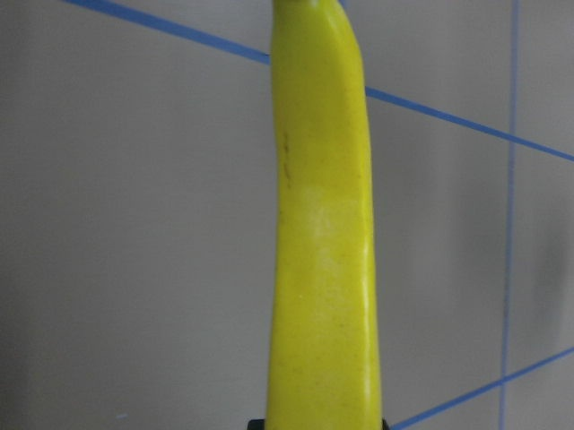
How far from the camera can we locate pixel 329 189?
14.4cm

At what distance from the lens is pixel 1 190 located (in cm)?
26.5

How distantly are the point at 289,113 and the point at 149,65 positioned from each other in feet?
0.72

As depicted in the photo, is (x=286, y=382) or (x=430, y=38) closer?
(x=286, y=382)

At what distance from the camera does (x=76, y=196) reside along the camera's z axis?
0.961 ft

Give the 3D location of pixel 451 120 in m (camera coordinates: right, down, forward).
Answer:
(0.229, -0.134, 0.580)

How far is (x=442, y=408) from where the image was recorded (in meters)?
0.58

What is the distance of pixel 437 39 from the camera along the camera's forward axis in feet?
1.82

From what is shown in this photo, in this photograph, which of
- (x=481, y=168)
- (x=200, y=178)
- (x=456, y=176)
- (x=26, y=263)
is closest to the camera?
(x=26, y=263)

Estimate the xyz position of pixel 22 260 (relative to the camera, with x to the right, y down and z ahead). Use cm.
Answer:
(-17.4, 2.9, 27.4)

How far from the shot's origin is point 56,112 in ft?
0.93

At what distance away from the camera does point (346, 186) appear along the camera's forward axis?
5.73 inches

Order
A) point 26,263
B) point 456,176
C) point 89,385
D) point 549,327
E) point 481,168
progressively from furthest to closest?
point 549,327 → point 481,168 → point 456,176 → point 89,385 → point 26,263

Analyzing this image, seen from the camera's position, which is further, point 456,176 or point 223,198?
point 456,176

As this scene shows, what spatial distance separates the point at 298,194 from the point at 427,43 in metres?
0.48

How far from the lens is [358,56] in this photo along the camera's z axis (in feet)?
0.50

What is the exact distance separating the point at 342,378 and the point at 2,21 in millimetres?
294

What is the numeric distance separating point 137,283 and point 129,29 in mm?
193

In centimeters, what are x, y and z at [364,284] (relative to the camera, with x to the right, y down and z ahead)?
(2.6, 2.3, 13.9)

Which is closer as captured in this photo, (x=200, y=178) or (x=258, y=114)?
(x=200, y=178)

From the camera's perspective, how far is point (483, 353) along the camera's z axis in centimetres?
65.6

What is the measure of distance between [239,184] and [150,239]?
0.311ft

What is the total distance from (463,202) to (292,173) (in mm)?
528
